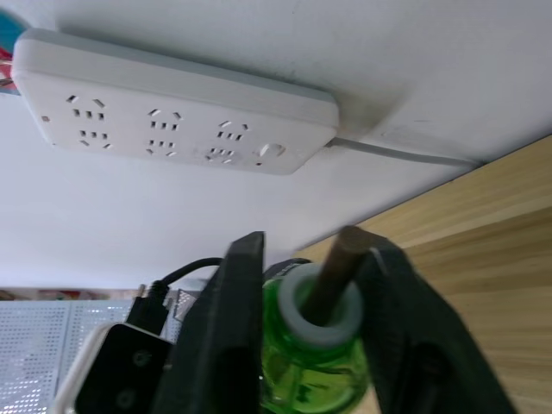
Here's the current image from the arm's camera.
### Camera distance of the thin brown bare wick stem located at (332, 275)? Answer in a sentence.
Relative to the camera, the thin brown bare wick stem located at (332, 275) sits at a depth of 7.4 cm.

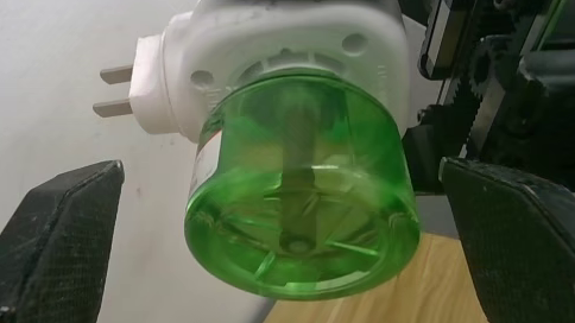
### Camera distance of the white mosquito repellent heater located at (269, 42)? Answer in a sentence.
Relative to the camera, the white mosquito repellent heater located at (269, 42) sits at a depth of 9.9 cm.

